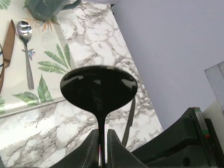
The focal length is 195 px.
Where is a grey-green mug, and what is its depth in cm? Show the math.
Pixel: (49, 0)
Edges: (25, 5), (78, 5)
Span in the image = 78 − 25 = 53 px
Physical span ≈ 13.2 cm
Depth = focal length × physical span / span in the image = 195 × 13.2 / 53 = 48.6 cm
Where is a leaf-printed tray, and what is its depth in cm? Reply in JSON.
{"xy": [47, 62], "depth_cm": 48.8}
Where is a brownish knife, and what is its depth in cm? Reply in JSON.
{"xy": [9, 44], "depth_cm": 42.7}
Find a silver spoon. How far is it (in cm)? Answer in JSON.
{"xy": [24, 32], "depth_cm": 44.8}
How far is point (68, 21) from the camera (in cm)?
58.1
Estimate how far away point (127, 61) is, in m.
0.723
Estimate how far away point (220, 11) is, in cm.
56.0
